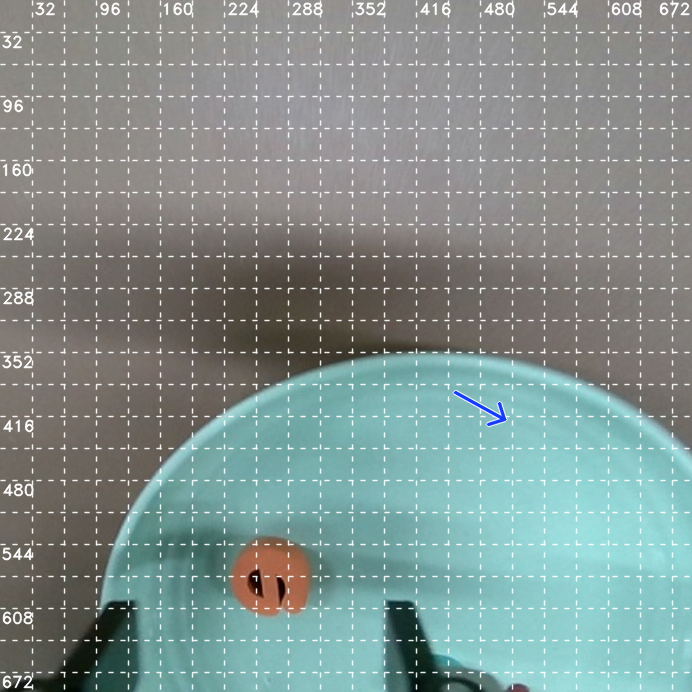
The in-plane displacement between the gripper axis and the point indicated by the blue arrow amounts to 7.0 centimeters right and 5.3 centimeters up.
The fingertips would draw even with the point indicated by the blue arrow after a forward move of 2.2 centimeters.
